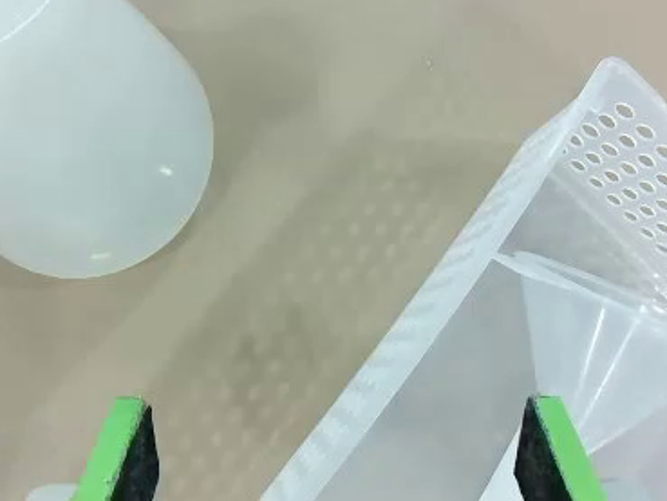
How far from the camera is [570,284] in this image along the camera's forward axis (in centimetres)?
29.0

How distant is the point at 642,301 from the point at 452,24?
0.16 meters

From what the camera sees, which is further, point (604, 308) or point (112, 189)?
point (604, 308)

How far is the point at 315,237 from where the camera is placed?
269 millimetres

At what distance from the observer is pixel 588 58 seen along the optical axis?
30.5 cm

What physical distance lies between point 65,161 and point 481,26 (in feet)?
0.69

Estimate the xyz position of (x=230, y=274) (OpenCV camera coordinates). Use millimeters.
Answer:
(-41, 10, 262)

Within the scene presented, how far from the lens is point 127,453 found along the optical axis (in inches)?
4.58

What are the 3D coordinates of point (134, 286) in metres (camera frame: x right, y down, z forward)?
(-0.079, 0.015, 0.253)

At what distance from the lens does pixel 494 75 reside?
29.3cm

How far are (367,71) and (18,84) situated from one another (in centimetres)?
18.6

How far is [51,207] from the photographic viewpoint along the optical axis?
0.18 meters

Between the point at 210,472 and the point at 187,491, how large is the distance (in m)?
0.01

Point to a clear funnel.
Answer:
(608, 333)

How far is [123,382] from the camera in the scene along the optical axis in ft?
0.82

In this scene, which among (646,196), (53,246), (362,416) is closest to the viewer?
(362,416)

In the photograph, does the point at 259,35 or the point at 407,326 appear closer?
the point at 407,326

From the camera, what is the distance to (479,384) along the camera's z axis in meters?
0.28
